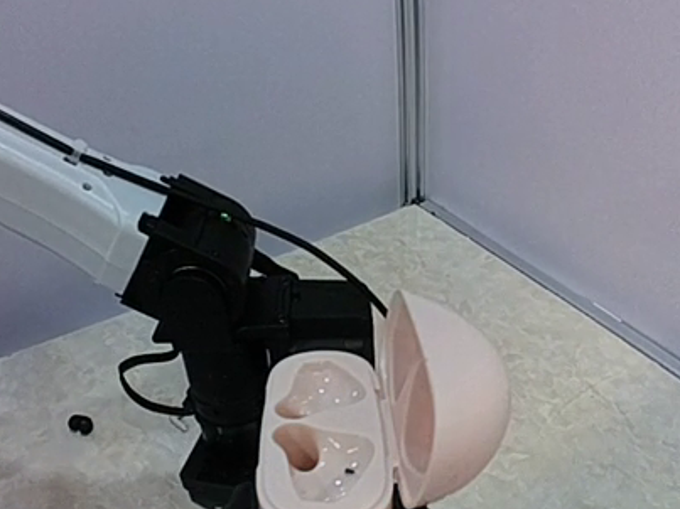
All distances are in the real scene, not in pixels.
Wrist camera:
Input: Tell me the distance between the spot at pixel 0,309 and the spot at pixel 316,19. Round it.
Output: 58 cm
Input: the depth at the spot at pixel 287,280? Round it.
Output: 37 cm
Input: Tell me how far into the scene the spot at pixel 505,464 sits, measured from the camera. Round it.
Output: 49 cm
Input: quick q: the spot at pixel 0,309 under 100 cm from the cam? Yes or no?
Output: yes
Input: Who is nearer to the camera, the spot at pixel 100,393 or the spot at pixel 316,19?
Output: the spot at pixel 100,393
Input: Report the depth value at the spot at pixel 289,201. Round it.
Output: 83 cm
